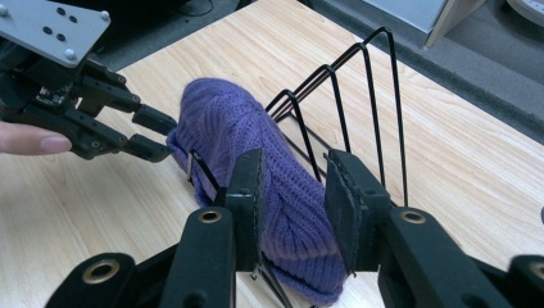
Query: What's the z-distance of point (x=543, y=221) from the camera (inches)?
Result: 11.5in
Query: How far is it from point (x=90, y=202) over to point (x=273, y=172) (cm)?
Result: 27.5cm
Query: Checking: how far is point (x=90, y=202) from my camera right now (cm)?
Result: 31.7cm
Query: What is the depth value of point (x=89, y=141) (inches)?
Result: 8.8in
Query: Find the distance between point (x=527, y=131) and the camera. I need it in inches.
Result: 40.9in
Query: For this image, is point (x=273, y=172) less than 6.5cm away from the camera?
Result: no
